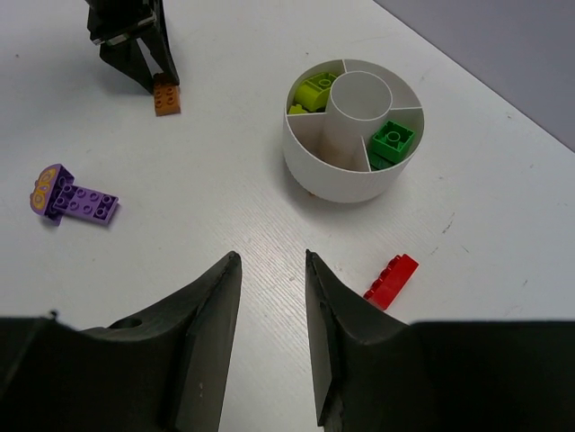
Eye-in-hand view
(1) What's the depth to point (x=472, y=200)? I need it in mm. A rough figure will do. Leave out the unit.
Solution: 442
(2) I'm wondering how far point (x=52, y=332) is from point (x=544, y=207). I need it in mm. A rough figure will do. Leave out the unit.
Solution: 540
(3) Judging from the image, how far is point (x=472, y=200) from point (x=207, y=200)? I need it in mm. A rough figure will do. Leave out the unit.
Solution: 329
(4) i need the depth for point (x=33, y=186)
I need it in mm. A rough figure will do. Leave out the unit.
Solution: 414
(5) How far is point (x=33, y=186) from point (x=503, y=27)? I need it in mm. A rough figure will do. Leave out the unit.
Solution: 627
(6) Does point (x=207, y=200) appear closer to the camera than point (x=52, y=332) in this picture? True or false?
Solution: false
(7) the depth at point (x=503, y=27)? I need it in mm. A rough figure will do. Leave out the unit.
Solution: 459
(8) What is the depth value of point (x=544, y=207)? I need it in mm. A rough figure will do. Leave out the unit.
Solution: 445
